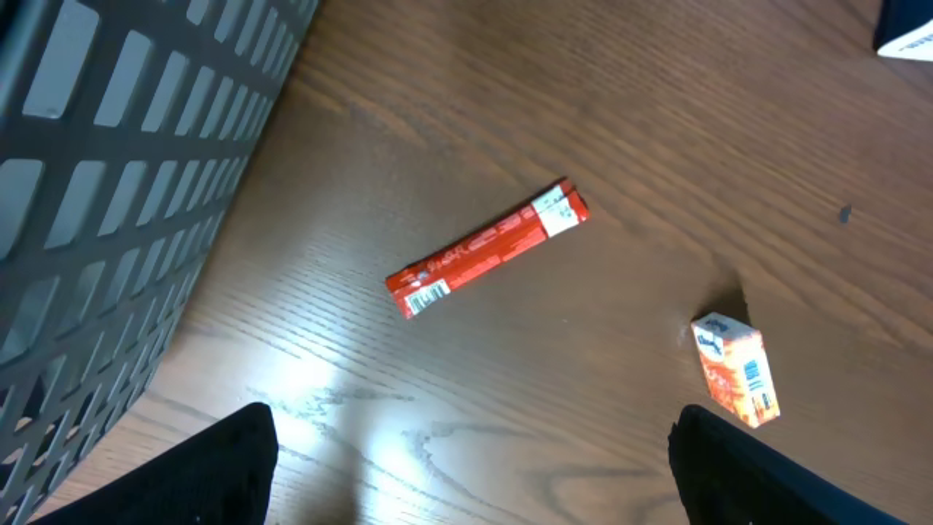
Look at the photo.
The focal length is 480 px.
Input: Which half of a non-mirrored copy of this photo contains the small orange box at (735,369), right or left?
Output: Right
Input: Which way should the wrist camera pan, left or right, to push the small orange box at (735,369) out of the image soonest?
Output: Left
